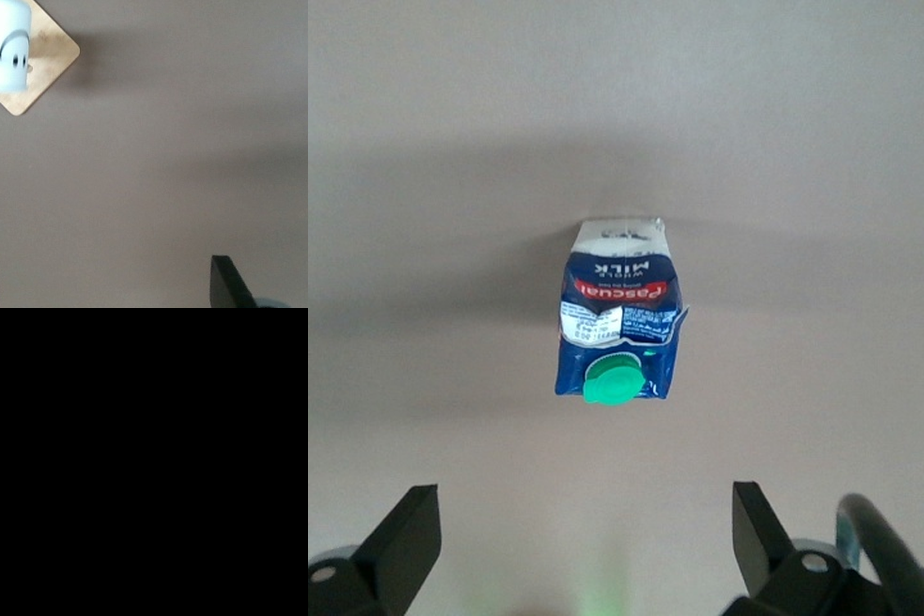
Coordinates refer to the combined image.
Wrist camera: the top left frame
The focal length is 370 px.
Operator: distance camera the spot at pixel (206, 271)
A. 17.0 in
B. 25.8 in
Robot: B. 25.8 in
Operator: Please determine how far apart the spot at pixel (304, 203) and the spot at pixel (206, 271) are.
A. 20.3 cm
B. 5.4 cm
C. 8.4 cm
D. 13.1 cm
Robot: A. 20.3 cm
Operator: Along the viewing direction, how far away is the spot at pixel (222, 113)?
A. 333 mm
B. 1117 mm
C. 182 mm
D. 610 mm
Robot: D. 610 mm
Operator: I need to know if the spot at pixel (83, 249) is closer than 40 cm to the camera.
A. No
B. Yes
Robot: A. No
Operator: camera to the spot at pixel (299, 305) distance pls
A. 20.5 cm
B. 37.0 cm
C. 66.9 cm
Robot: C. 66.9 cm
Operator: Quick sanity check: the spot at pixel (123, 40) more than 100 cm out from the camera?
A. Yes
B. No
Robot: B. No
